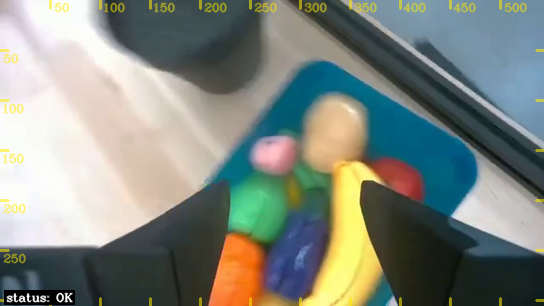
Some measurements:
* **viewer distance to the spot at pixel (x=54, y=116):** 291 mm
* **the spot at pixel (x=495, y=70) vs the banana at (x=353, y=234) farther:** the spot at pixel (x=495, y=70)
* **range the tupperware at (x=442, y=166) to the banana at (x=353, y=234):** 73 mm
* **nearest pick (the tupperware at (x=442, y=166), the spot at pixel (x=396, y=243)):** the spot at pixel (x=396, y=243)
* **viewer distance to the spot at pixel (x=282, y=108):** 196 mm
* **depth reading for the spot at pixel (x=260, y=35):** 219 mm
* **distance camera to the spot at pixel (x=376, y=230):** 94 mm
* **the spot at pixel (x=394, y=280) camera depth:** 83 mm
